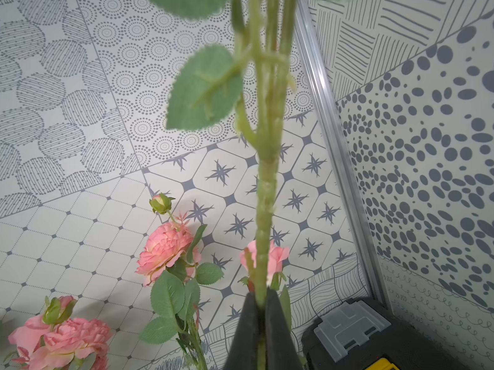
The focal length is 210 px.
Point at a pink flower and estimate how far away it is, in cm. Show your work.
Location: (169, 240)
Edge pixels: (148, 238), (173, 264)
Size in pixels = √((173 - 148)² + (264 - 238)²) = 36 px
Real size ≈ 4.6 cm
Depth = focal length × real size / size in pixels = 210 × 4.6 / 36 = 26.8 cm
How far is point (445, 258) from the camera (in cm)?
32.7
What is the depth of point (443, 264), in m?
0.33
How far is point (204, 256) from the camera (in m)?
0.43
